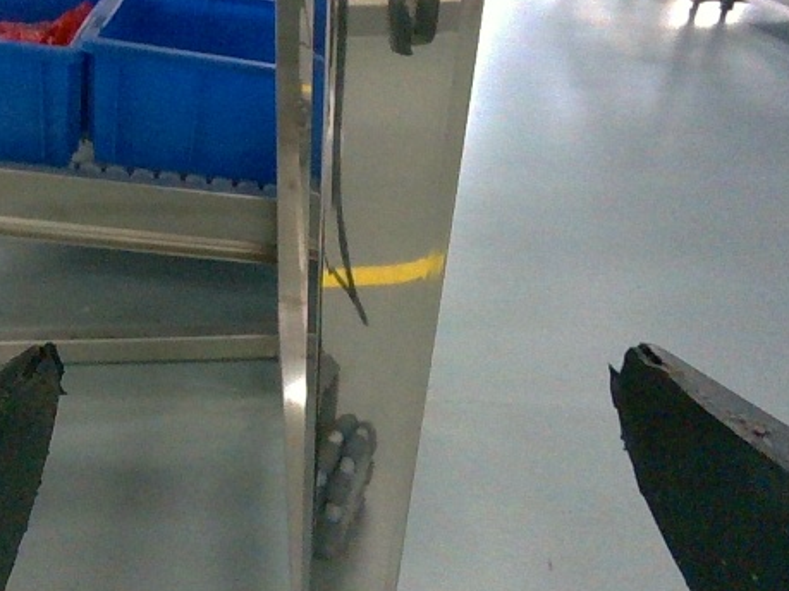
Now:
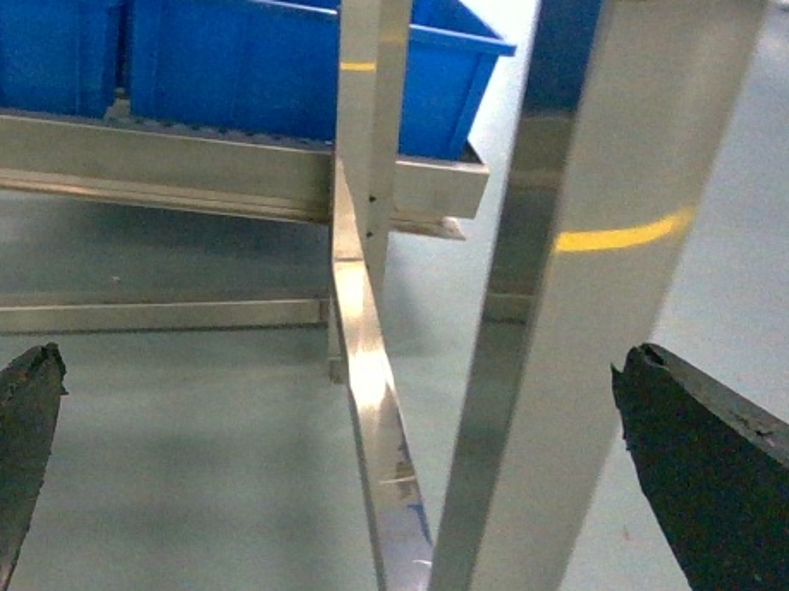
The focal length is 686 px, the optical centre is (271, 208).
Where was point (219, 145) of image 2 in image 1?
[175, 192]
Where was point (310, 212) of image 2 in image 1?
[266, 252]
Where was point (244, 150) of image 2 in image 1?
[200, 196]
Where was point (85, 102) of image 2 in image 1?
[50, 150]
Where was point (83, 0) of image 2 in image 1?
[45, 59]
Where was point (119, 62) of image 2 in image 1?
[83, 112]
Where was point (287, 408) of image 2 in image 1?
[242, 439]
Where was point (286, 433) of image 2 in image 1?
[238, 465]
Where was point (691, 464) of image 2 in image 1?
on the gripper
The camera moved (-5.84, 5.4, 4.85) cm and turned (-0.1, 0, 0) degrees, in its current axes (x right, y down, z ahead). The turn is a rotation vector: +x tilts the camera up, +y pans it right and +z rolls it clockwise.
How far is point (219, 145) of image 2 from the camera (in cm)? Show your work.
Match in image 1: (175, 192)
Lens distortion: small
With the camera's turn undone = (175, 192) rotated by (0.1, 0, 0) degrees = (175, 191)
Parallax in y = 191 − 145 = 46 px
Pixels from centre = 191 − 208 = -17 px
Depth = (focal length × move down − pixels from centre × move ahead) / parallax = (686 × 5.4 − (-17) × 4.85) / 46 = (3704.4 − (-82.45)) / 46 = 3786.85 / 46 = 82.3 cm
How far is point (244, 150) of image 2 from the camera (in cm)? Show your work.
Match in image 1: (200, 196)
Lens distortion: small
With the camera's turn undone = (200, 196) rotated by (0.1, 0, 0) degrees = (200, 195)
Parallax in y = 195 − 150 = 45 px
Pixels from centre = 195 − 208 = -13 px
Depth = (focal length × move down − pixels from centre × move ahead) / parallax = (686 × 5.4 − (-13) × 4.85) / 45 = (3704.4 − (-63.05)) / 45 = 3767.45 / 45 = 83.7 cm
